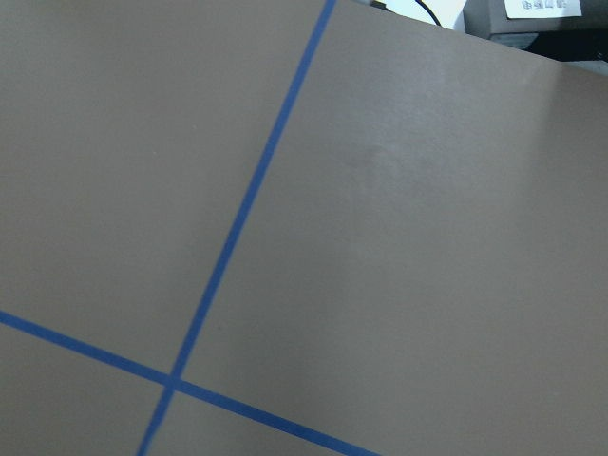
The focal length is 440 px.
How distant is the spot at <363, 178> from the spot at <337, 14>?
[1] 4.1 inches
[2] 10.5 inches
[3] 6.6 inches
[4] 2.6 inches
[3] 6.6 inches
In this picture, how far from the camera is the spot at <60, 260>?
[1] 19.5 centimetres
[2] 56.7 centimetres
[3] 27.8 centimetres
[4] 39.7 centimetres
[4] 39.7 centimetres
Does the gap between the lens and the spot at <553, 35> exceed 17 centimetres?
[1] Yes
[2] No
[1] Yes
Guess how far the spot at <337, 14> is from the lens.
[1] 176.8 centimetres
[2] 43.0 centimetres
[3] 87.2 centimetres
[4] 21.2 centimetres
[2] 43.0 centimetres
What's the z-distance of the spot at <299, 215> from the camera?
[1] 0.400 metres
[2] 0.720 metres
[1] 0.400 metres
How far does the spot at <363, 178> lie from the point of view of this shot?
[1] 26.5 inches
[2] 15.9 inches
[2] 15.9 inches
